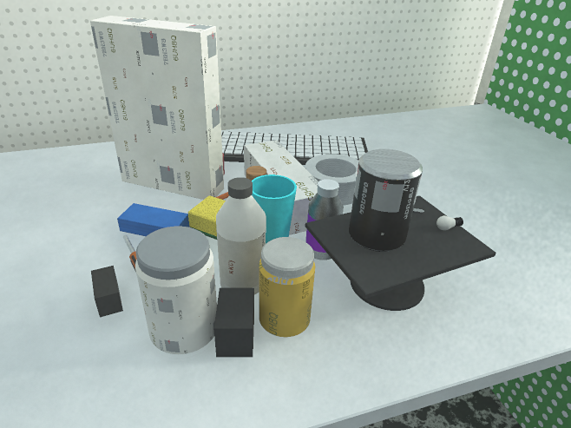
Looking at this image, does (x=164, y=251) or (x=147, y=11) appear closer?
(x=164, y=251)

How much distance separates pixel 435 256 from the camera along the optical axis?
53.8cm

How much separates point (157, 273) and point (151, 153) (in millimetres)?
391

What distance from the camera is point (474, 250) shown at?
0.551 m

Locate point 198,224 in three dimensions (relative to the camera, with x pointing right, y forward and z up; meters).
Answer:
(-0.141, 0.689, -0.017)

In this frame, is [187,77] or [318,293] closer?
[318,293]

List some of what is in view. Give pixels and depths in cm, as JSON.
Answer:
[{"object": "block", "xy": [106, 291], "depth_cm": 53.8}, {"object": "jar", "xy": [285, 286], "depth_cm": 47.7}, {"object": "cup", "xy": [275, 207], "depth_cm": 59.3}, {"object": "box", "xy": [163, 102], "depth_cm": 70.1}]

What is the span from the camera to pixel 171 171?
2.538 feet

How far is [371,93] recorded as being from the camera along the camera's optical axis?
1.213 metres

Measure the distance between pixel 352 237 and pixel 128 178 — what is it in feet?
1.576

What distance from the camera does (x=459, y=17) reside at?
1.174m

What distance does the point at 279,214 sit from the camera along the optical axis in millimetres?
603

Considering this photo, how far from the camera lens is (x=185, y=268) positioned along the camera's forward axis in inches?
17.11

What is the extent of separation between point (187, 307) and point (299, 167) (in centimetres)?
37.8

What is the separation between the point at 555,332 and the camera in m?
0.557

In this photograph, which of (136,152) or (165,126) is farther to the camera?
(136,152)

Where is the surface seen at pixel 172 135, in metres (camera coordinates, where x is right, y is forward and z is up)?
(-0.195, 0.731, 0.134)

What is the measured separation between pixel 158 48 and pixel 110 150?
36.3 cm
